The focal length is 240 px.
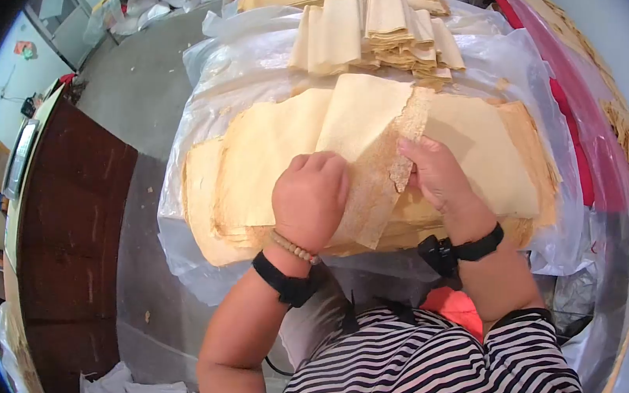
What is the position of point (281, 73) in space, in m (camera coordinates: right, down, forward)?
(-0.086, -0.308, 0.548)

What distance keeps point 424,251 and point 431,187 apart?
0.10 metres

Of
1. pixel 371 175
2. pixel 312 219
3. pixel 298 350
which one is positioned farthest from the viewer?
pixel 298 350

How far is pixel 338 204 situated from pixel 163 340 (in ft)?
4.19

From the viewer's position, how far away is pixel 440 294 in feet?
1.65

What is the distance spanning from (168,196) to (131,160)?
1.22 meters

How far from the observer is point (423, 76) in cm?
51.9

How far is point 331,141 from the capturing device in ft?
1.25

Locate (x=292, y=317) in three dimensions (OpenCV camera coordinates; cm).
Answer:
(-4.7, 24.3, 44.6)

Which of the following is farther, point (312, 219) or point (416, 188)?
point (416, 188)

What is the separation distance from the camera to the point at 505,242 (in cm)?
25.5

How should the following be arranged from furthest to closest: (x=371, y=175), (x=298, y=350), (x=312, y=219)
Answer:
(x=298, y=350), (x=371, y=175), (x=312, y=219)

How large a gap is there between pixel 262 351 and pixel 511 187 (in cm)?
53.5

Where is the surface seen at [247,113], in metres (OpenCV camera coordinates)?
(-0.142, -0.175, 0.477)

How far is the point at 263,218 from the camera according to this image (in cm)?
39.5

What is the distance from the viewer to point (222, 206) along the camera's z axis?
0.43m

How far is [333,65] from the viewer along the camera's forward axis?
1.639 ft

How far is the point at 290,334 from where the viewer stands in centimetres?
44.2

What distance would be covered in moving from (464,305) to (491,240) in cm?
27.3

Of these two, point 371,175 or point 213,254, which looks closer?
point 371,175

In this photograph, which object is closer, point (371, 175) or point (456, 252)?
point (456, 252)

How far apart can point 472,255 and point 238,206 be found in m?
0.38

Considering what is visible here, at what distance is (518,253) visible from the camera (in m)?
0.25
